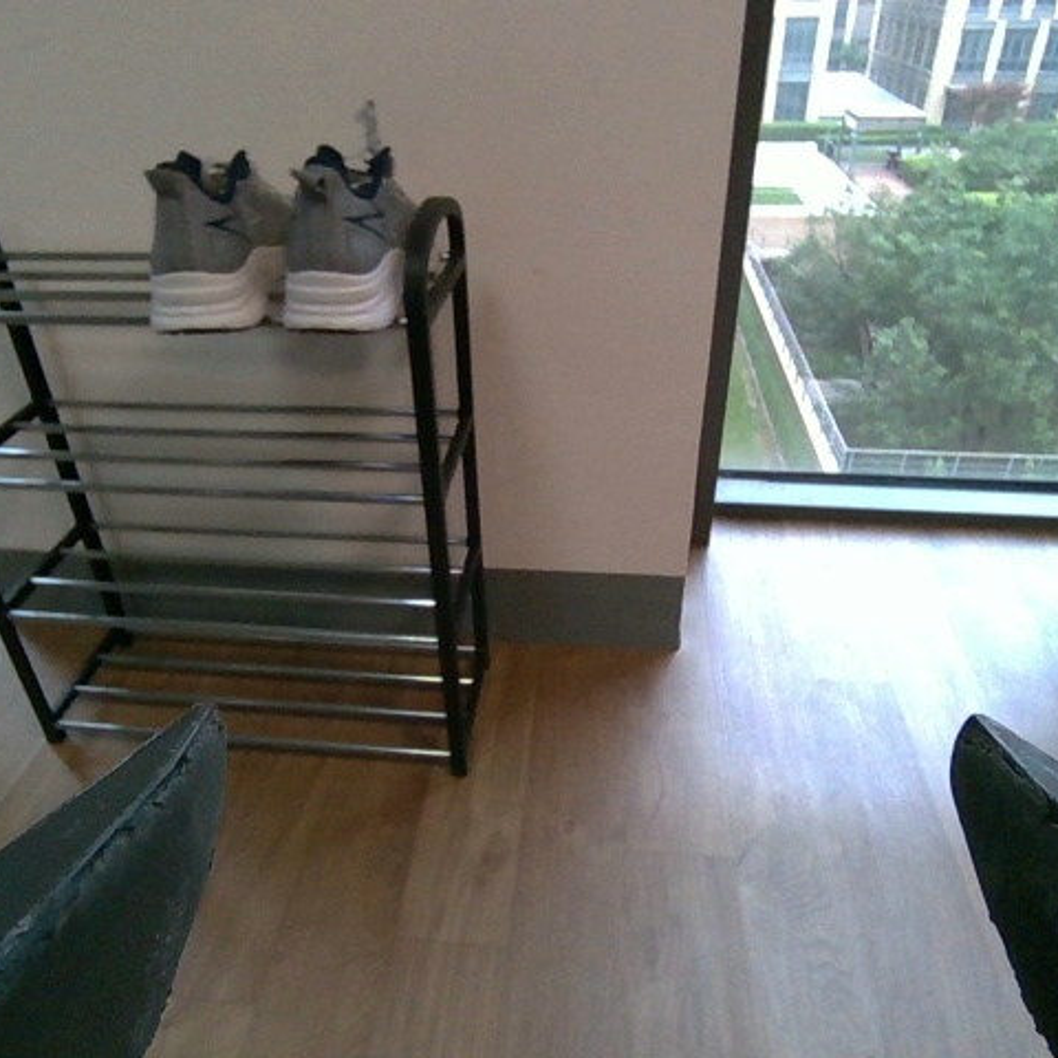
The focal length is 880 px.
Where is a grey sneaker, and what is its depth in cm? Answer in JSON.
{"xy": [221, 221], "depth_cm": 64.5}
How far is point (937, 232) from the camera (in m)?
1.138
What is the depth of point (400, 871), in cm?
84.9
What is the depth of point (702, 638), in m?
1.128
